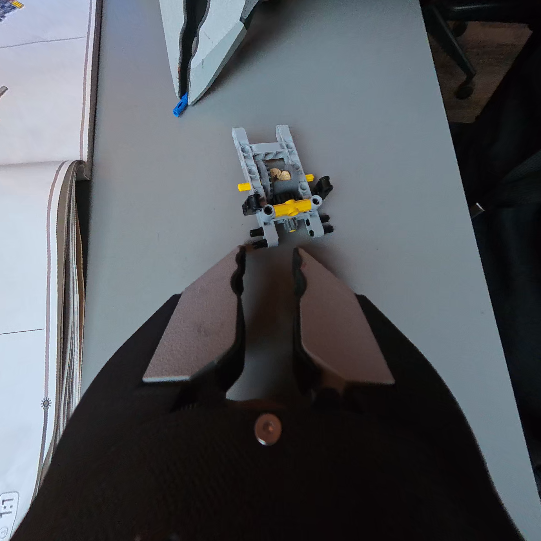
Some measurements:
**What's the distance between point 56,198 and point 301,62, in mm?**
Approximately 216 millimetres.

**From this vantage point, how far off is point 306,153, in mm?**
I'd estimate 174 millimetres.

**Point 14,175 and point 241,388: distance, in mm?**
Somewhere around 207 millimetres.

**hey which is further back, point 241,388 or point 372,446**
Point 241,388 sits farther back.

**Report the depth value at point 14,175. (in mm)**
154 millimetres or so.

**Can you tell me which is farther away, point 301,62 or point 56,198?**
Point 301,62 is the farther one.

